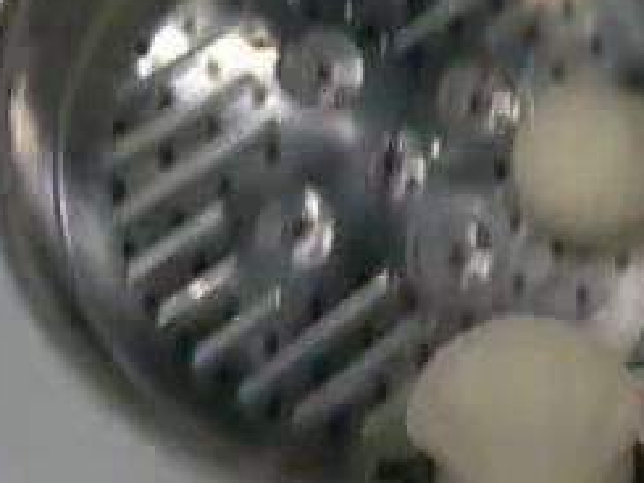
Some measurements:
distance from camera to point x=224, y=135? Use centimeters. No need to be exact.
Estimated at 40 cm.
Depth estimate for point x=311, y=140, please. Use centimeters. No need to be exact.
40 cm from the camera.
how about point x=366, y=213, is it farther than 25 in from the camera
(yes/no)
no
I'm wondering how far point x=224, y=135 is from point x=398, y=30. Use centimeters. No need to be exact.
I get 9 cm.
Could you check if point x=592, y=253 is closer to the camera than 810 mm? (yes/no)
yes
